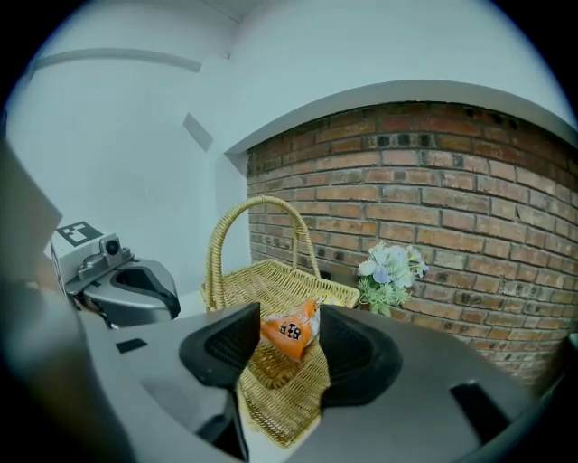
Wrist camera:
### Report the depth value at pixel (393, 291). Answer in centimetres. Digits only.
23.9

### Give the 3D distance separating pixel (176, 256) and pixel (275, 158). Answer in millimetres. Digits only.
746

